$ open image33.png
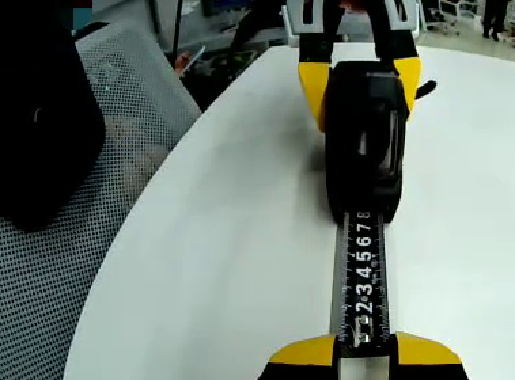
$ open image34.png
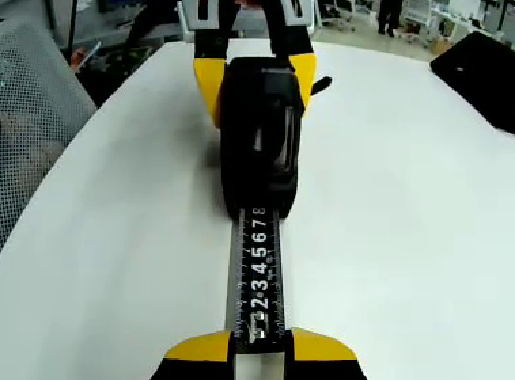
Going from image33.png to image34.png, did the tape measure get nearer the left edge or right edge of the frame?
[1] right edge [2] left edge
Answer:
[2] left edge
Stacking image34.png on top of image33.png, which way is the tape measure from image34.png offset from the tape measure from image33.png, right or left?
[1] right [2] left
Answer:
[2] left
